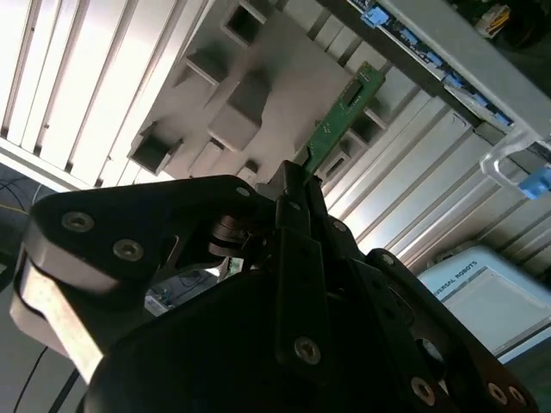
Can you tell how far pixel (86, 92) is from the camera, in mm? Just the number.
373
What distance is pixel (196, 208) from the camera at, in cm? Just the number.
10.0
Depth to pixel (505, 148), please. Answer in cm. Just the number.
23.3
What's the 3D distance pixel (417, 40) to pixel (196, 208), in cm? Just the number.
17.2
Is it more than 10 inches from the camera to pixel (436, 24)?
Nope
